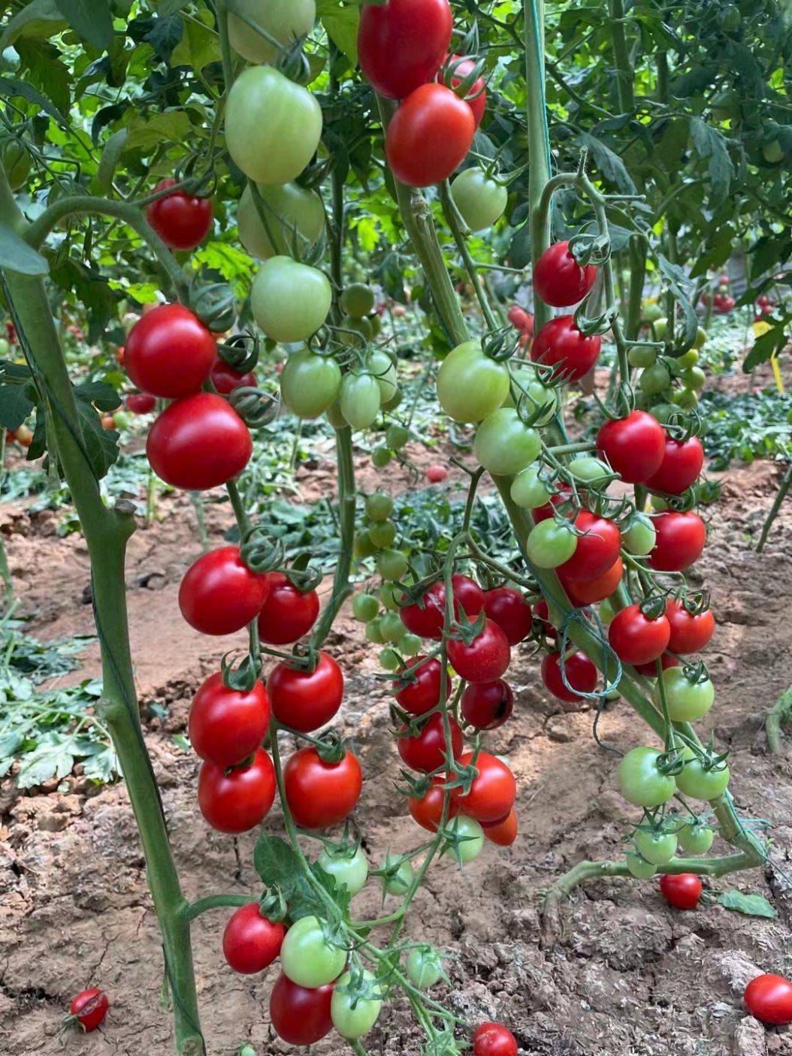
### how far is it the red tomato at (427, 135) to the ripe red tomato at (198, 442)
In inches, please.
5.6 in

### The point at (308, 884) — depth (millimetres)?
543 mm

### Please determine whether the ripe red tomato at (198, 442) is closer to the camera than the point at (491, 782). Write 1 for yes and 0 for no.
1

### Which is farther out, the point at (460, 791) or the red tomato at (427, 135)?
the point at (460, 791)

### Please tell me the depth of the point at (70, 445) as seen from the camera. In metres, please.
0.552 m

